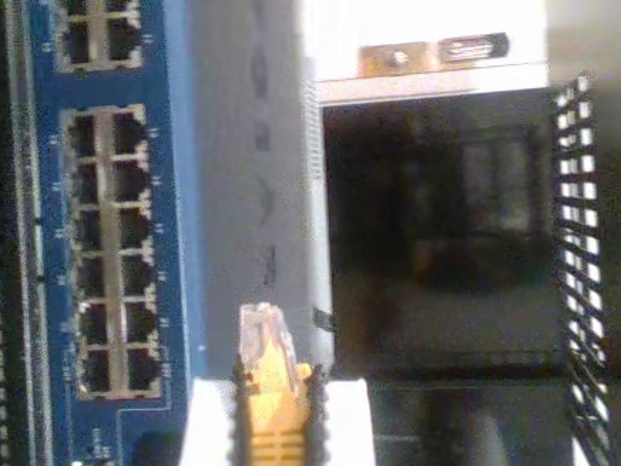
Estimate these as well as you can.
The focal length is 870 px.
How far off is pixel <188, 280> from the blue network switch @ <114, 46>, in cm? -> 7.4
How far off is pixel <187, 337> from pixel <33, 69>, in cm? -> 9.4
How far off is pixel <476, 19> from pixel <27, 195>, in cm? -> 62.0
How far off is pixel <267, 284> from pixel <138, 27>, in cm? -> 15.0
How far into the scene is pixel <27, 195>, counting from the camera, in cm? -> 26.0
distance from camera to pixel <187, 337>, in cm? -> 26.2
